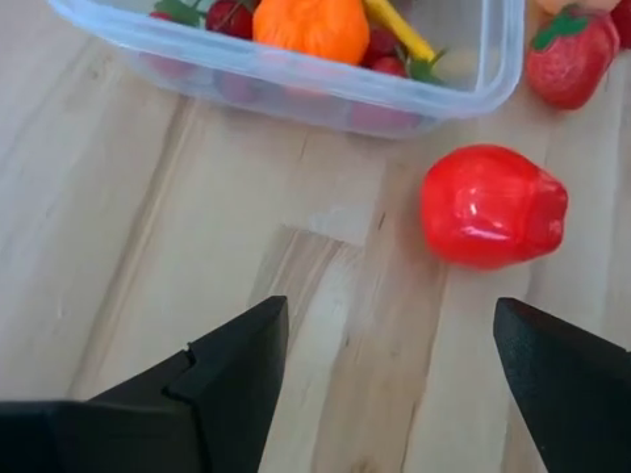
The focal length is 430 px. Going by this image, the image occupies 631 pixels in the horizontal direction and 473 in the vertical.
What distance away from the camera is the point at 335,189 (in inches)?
8.20

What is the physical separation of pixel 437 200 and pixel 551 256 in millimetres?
86

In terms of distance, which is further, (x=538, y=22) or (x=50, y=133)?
(x=538, y=22)

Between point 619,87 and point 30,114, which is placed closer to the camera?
point 30,114

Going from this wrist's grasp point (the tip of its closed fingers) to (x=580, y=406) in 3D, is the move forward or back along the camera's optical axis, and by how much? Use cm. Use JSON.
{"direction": "back", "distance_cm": 3.9}

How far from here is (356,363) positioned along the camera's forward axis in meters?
0.19

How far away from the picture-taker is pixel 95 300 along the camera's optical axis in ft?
0.60

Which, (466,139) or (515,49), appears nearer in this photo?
(515,49)

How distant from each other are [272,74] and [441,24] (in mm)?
144

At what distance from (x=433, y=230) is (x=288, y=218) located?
0.219 feet

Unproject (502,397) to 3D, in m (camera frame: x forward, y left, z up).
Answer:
(0.197, -0.091, -0.078)

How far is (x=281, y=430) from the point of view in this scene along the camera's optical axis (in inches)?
7.14

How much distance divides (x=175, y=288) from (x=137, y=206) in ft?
0.13

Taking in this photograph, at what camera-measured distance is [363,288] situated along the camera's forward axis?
199mm

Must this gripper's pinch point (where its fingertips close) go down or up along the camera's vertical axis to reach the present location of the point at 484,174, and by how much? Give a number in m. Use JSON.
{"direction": "up", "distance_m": 0.046}

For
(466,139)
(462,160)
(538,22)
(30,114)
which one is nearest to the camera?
(462,160)

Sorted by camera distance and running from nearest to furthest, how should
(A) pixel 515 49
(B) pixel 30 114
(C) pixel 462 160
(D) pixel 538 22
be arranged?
(A) pixel 515 49 → (C) pixel 462 160 → (B) pixel 30 114 → (D) pixel 538 22

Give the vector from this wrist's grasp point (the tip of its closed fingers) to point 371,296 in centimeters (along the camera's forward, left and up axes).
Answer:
(9.1, -0.6, -0.8)

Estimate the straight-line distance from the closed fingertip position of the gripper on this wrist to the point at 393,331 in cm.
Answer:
9.4

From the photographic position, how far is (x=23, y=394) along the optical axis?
0.568 feet

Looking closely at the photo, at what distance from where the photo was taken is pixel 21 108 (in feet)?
0.65

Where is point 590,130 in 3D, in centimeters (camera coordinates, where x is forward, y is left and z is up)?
(23.9, -16.4, 6.3)

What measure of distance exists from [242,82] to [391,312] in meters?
0.12

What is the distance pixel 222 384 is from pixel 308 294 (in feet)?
0.42

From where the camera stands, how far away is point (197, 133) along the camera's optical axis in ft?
0.67

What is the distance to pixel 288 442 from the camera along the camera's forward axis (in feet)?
0.59

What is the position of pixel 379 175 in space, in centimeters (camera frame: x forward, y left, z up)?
(21.3, -3.2, 3.1)
